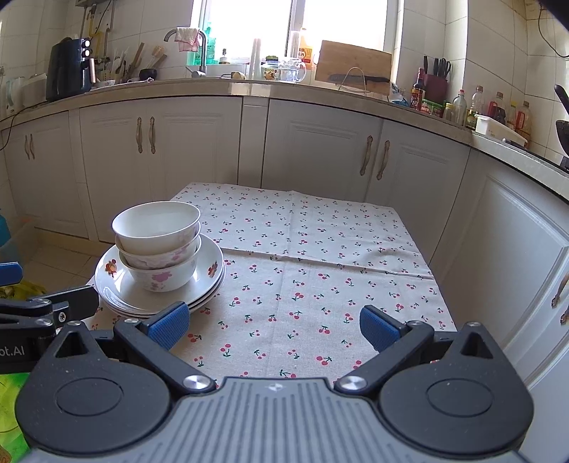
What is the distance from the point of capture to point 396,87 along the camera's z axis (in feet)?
3.285

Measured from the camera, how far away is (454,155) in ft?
2.491

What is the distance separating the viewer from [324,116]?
0.767m

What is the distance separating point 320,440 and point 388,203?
96.6 centimetres

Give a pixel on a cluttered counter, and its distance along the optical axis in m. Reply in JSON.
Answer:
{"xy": [249, 87], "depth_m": 0.702}

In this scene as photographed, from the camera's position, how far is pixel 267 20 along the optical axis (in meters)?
1.018

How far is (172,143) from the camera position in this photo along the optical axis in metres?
0.856

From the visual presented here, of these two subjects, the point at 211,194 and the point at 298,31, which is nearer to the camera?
the point at 211,194

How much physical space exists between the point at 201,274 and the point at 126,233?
0.116 meters

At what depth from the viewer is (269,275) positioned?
390mm

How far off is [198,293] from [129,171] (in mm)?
868

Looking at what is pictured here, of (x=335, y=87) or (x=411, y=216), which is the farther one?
(x=335, y=87)

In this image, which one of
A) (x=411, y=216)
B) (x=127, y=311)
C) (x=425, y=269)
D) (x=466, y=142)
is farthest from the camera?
(x=411, y=216)

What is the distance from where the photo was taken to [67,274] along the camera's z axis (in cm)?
103.8

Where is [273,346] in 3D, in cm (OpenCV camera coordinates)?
(-0.3, 11.3, 28.1)

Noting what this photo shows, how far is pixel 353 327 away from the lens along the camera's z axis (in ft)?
1.034

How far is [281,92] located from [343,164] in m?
0.317

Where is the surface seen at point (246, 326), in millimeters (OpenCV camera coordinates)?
(-35, 98, 306)

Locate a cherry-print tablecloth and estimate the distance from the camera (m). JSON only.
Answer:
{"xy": [320, 271], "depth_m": 0.411}
